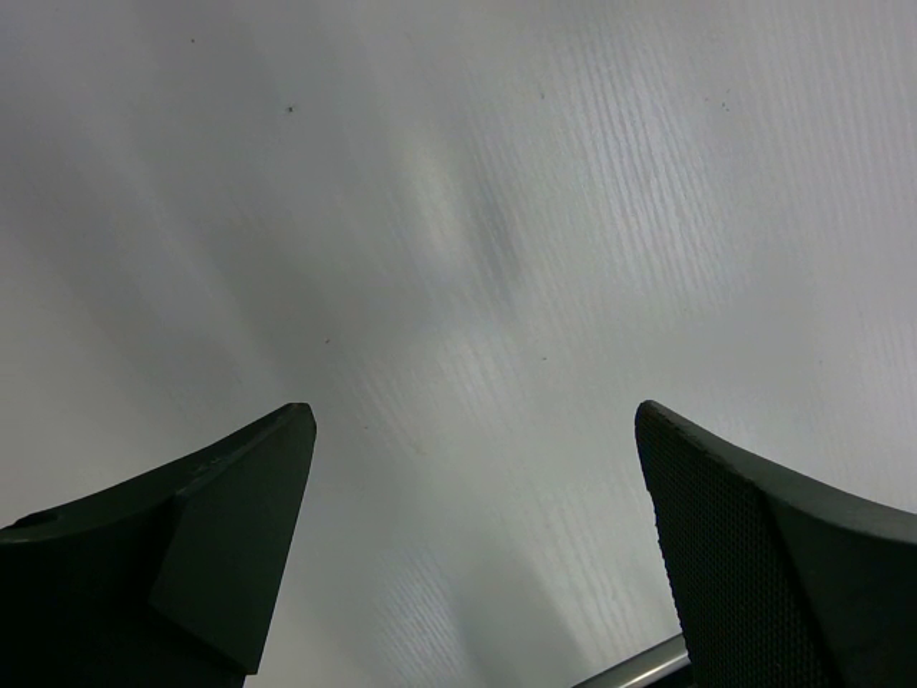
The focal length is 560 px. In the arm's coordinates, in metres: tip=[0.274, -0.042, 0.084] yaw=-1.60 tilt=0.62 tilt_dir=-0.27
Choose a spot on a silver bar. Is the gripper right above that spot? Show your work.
Silver bar: at (666, 658)
Going straight down, the gripper lands at: (441, 345)
Gap right in the picture ≈ 0.117 m
Gap up in the picture ≈ -0.180 m
Picture right, in the arm's axes = (cos(yaw), sin(yaw)) = (cos(-1.60), sin(-1.60)) = (-0.029, -1.000)
Picture up, in the arm's axes = (-sin(yaw), cos(yaw)) = (1.000, -0.029)
Move = gap right * picture right + gap up * picture up = 0.117 * (-0.029, -1.000) + (-0.180) * (1.000, -0.029) = (-0.183, -0.112) m
New position = tip + move = (0.274, -0.042) + (-0.183, -0.112) = (0.091, -0.154) m
Length of the move = sqrt((-0.183)^2 + (-0.112)^2) = 0.215 m
Lined up (within 0.02 m)? 0.215 >= 0.02, so no
